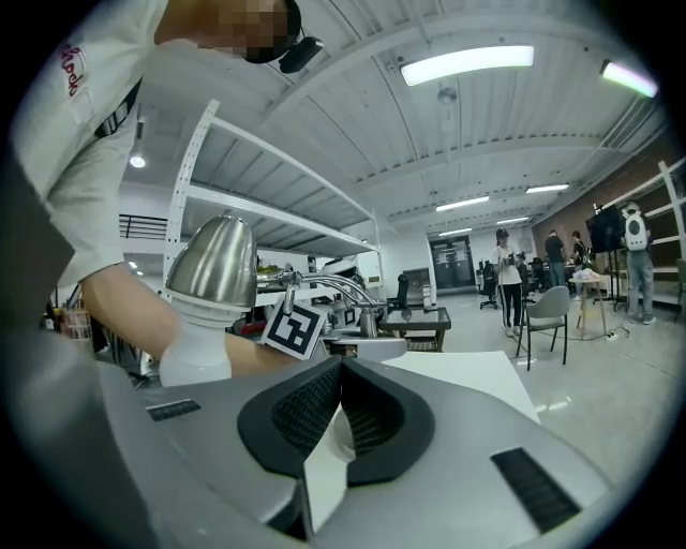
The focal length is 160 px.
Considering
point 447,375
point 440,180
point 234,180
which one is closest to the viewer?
point 447,375

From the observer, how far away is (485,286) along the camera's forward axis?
3561 mm

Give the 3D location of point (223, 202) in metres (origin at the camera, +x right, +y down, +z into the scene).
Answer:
(-0.494, -0.293, 0.543)

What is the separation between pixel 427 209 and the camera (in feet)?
12.809

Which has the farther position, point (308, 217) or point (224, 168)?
point (308, 217)

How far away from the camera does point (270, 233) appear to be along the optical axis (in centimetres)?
103.8

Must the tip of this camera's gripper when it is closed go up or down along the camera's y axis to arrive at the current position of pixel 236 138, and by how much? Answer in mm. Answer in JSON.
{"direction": "up", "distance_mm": 772}

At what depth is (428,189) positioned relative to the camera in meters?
3.086

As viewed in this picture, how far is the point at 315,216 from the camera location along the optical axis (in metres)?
1.767

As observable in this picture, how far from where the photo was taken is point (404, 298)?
2.865 m

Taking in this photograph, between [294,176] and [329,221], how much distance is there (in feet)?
3.099

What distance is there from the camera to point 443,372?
0.390 m

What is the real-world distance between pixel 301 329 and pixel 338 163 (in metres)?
2.713

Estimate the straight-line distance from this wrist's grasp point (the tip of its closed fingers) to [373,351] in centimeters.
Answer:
12.6

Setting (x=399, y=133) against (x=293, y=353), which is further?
(x=399, y=133)

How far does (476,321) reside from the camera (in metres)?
2.644

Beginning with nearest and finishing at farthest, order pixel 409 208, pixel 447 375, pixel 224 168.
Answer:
pixel 447 375, pixel 224 168, pixel 409 208

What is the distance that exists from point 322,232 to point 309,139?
1578 millimetres

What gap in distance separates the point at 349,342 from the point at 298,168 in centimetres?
115.8

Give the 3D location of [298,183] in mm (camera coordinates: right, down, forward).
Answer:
(-349, -696, 1140)

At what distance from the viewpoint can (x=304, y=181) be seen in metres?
1.127

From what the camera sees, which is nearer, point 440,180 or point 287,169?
point 287,169

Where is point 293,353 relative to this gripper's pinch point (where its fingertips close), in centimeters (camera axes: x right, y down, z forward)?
(-5.1, 4.0, 6.4)

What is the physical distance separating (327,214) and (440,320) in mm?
1572

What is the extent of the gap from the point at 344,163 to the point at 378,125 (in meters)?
0.809

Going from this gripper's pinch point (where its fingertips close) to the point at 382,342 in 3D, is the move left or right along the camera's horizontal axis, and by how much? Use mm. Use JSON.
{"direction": "right", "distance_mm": 61}

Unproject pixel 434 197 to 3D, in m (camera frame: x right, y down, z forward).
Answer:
(2.239, -1.847, 3.441)
